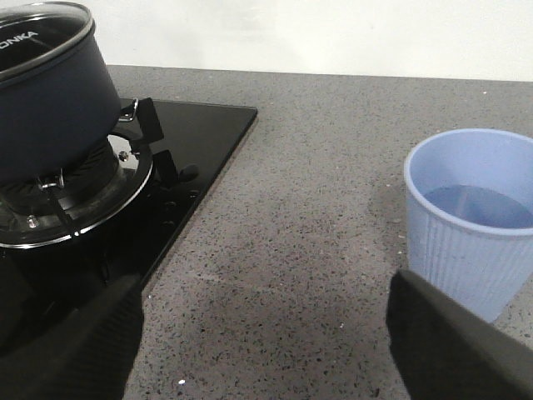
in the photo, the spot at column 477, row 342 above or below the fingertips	below
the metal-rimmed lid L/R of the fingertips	left
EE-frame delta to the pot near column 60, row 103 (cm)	left by 15.4, then up by 2.4, then forward by 21.4
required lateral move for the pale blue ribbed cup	right
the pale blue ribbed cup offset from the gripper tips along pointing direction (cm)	13.0
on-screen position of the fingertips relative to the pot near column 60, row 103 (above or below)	below
